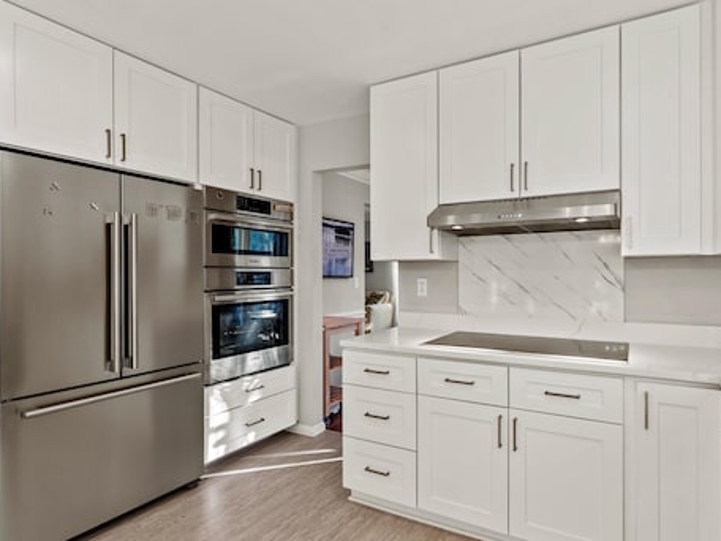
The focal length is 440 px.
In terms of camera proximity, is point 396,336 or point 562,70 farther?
point 396,336

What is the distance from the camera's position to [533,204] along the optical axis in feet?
6.98

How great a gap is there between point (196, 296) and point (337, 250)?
202 centimetres

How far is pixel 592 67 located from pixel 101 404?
2.93 m

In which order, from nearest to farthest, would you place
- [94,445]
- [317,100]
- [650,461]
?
[650,461] < [94,445] < [317,100]

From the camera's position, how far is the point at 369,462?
247 cm

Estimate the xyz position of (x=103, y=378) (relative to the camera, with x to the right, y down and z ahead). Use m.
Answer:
(-1.27, 0.54, 2.40)

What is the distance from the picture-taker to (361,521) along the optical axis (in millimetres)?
2386

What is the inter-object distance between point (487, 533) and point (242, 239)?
2.33 meters

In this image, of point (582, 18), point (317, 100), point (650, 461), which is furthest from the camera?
point (317, 100)

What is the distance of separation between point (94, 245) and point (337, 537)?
1887 millimetres

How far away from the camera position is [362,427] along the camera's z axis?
2491 millimetres

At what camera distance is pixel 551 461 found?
1.87 m

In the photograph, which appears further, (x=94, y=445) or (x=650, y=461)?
(x=94, y=445)

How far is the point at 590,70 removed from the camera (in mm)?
2037

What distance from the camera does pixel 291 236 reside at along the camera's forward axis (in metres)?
3.57

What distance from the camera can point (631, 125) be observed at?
6.36ft

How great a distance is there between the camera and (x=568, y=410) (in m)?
1.82

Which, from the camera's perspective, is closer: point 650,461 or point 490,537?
point 650,461

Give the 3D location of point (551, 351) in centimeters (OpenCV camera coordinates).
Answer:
(92, 39, 202)

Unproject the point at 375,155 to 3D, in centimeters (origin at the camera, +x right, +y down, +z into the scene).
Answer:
(11, -72, 280)

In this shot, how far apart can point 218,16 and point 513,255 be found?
196 centimetres

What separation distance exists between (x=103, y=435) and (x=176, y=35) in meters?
2.04
